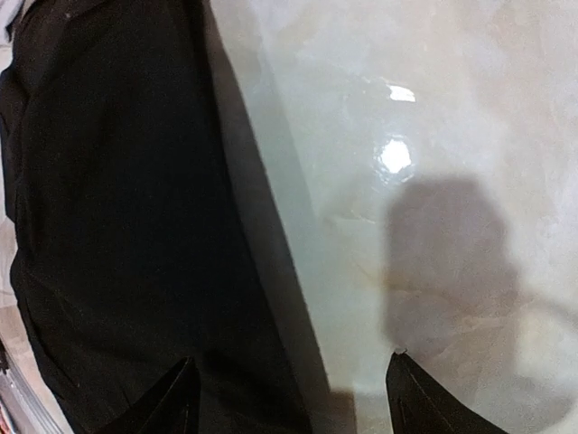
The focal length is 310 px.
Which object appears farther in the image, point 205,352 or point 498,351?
point 205,352

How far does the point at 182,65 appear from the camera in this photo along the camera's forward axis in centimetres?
11.9

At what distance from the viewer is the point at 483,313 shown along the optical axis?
8.4 centimetres

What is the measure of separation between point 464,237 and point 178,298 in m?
0.110

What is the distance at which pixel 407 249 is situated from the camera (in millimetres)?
93

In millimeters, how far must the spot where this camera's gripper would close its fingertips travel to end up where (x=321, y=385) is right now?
22

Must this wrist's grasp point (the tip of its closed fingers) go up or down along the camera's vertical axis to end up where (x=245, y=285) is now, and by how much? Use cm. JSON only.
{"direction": "up", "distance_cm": 2.7}

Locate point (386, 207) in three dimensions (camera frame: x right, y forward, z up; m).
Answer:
(0.031, 0.096, 0.003)

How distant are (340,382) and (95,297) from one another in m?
0.130

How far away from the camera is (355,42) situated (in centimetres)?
9.6

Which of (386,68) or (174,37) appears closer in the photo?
(386,68)

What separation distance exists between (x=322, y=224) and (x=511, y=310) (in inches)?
2.82

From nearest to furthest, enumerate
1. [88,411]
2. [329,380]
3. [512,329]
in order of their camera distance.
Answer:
[512,329] → [329,380] → [88,411]

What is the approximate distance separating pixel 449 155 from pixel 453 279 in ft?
0.130

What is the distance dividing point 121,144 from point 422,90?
131 millimetres

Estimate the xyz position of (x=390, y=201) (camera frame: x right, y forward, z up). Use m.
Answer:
(0.032, 0.095, 0.005)

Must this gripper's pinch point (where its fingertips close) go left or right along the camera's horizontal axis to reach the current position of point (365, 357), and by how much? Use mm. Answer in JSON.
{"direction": "right", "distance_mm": 25}

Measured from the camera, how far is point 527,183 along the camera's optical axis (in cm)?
7.7

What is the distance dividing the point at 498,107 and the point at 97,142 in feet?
0.579

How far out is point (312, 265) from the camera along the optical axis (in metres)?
0.106

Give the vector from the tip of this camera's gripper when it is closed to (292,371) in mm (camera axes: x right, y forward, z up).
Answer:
(-1, 18, -8)

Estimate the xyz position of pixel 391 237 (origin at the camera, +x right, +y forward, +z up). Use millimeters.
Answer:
(32, 95, -7)

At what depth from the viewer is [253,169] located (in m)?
0.114

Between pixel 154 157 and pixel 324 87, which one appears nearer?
pixel 324 87

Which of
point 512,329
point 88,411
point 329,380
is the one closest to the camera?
point 512,329

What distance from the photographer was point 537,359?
0.245 ft

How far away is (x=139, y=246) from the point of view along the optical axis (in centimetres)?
12.5
